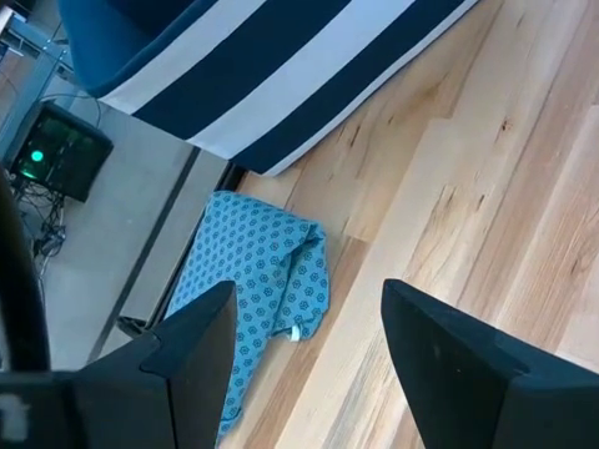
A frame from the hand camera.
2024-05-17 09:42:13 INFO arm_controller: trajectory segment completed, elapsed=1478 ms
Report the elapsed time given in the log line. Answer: The elapsed time in the log is 1478 ms.
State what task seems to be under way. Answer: The gripper seems to be handling a cloth, perhaps to pick it up and put it in a container, though the goal isn't certain.
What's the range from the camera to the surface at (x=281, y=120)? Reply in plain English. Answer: The surface at (x=281, y=120) appears at a camera distance of 16.7 inches.
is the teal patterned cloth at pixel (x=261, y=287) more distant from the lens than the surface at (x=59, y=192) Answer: no
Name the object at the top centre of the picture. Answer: It looks like a fabric bin or bag with dark navy and white stripes.
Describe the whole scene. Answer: Two black gripper fingers reach in from the bottom over a light wooden surface. A piece of patterned fabric lies near the surface's edge, with a striped fabric container above it. Beyond the edge on the left are a grey floor and some dark equipment with a glowing green light and cables.
